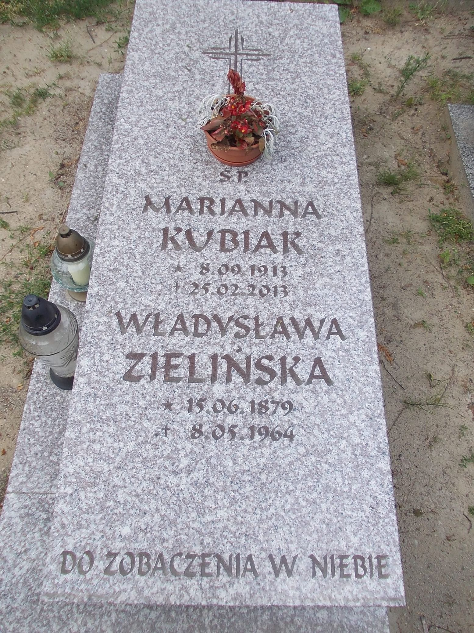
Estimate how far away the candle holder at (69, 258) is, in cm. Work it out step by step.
Opposite edges: (63, 224), (84, 301)
True size: about 20.7 cm
Size in the image = sqrt((84 - 63)^2 + (301 - 224)^2) = 80 px
Focal length: about 510 px
Distance = focal length * true size / size in the image = 510 * 20.7 / 80 = 132.0 cm
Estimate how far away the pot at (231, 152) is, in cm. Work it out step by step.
Opposite edges: (206, 141), (260, 155)
True size: about 14.9 cm
Size in the image = sqrt((260 - 206)^2 + (155 - 141)^2) = 56 px
Distance = focal length * true size / size in the image = 510 * 14.9 / 56 = 135.7 cm
